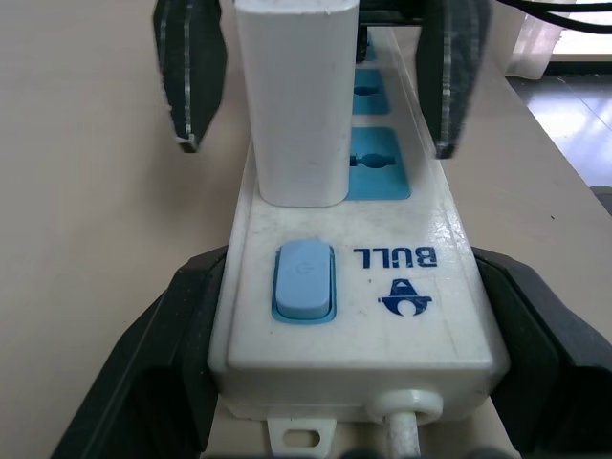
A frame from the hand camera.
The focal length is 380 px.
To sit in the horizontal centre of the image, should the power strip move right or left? left
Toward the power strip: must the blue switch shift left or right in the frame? right
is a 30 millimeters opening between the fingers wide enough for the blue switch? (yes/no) yes
